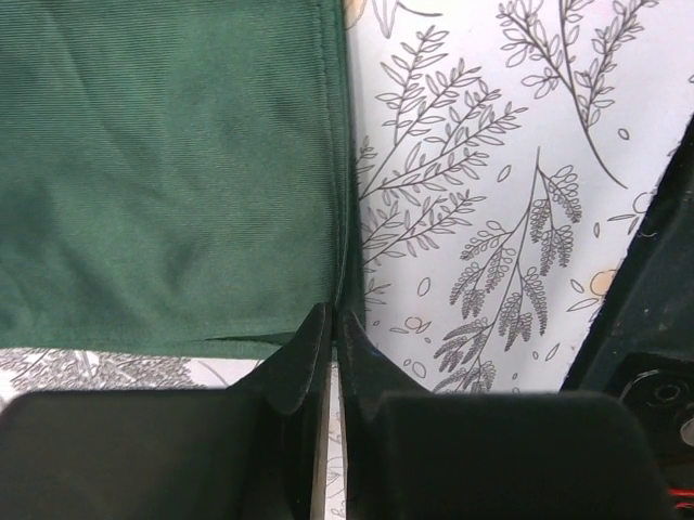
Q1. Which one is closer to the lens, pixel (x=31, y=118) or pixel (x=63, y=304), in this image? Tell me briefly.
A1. pixel (x=31, y=118)

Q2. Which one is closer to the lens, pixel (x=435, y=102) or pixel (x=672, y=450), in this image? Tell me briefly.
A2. pixel (x=435, y=102)

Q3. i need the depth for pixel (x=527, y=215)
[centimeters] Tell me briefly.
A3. 13.6 cm, roughly.

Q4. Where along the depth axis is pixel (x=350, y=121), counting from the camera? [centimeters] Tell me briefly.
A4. About 12.8 cm.

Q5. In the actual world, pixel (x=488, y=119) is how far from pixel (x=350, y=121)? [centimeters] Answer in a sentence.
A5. That's roughly 4.0 cm.

